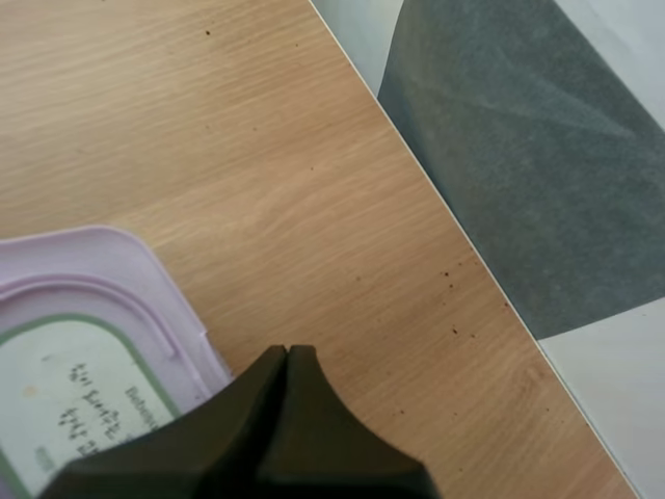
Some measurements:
Input: What's the length of the vector from the point at [260, 338] to the point at [68, 336]?
[A] 267 mm
[B] 131 mm
[C] 546 mm
[D] 64 mm
Output: D
Input: Could you check if the point at [68, 336] is closer to the camera than 100 mm?
[A] Yes
[B] No
Output: B
Input: I want to know how far the point at [247, 353] is from the camera.
[A] 47 mm
[B] 84 mm
[C] 266 mm
[D] 150 mm
Output: D
Input: Camera distance of the point at [557, 46]?
[A] 136 mm
[B] 463 mm
[C] 73 mm
[D] 251 mm
Output: A
